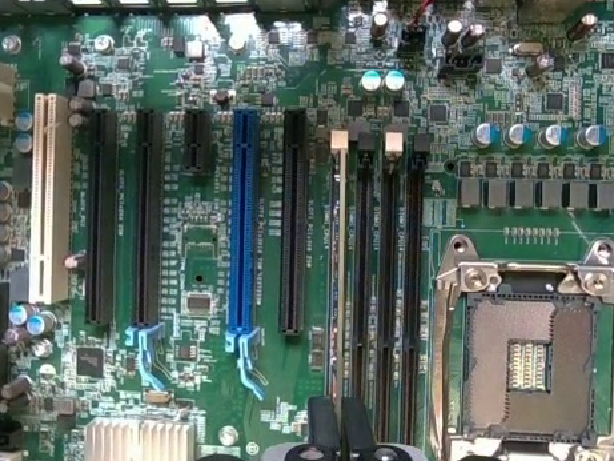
From where this photo was taken, how far away is pixel (45,73)? Report lengths in millimeters. Tell me briefly. Answer: 224mm or so.
Given 400mm, is the processor socket seen at (530,359) nearer the camera than that? Reply YES or NO. Answer: YES
How far into the scene is the ram seen at (337,253), counting from the camera? Report lengths in millimeters. Tell me briefly. Answer: Somewhere near 213mm.
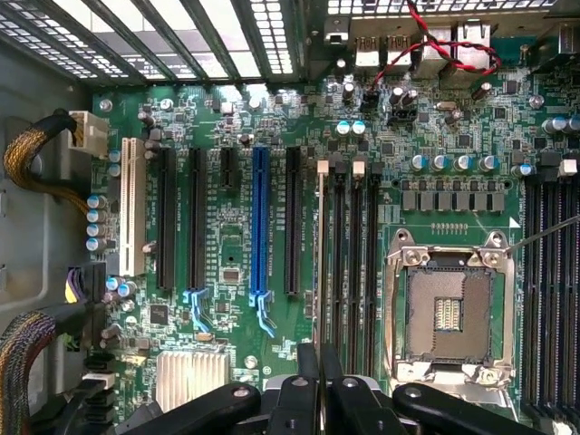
From where this photo was taken, how far away is the open CPU socket seen at (448,308)? Report lengths in millimeters. Tell me briefly. Answer: 217mm or so.
Given 100mm, is pixel (215,130) nearer the camera than that? Reply YES or NO. Answer: NO
How far into the scene is pixel (66,380), counting from the camera? Report lengths in millimeters. Tell me briefly. Answer: Somewhere near 230mm.
